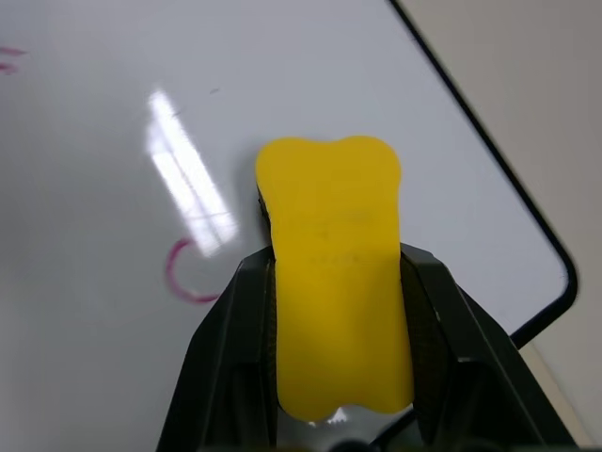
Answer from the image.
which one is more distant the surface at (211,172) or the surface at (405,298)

the surface at (211,172)

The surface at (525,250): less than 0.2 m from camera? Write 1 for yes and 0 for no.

1

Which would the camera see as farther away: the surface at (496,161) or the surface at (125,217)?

the surface at (496,161)

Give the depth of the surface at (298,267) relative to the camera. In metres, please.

~0.089 m

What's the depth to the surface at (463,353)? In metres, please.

~0.062 m

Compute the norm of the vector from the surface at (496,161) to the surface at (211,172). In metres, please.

~0.091 m

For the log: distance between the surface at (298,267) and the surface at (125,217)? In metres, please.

~0.049 m

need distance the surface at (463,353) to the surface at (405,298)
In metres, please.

~0.024 m

